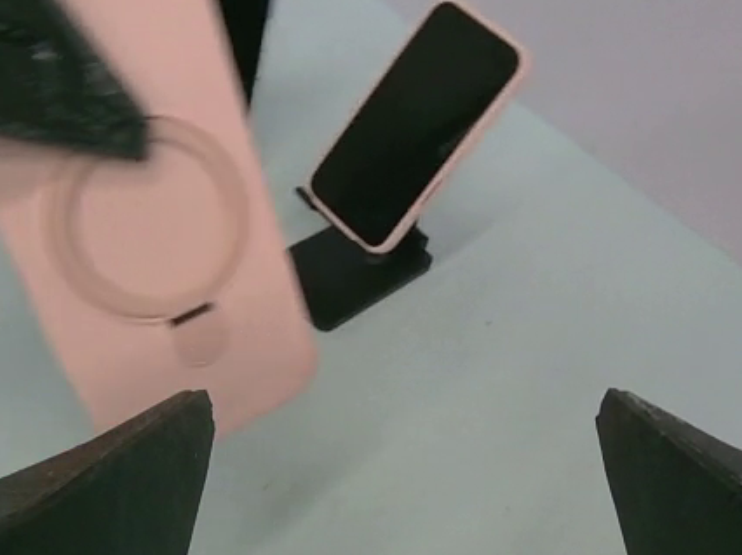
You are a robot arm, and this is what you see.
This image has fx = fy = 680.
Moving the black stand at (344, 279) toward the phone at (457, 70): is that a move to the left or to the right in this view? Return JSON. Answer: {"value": "right"}
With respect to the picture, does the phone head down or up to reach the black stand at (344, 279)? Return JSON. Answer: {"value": "down"}
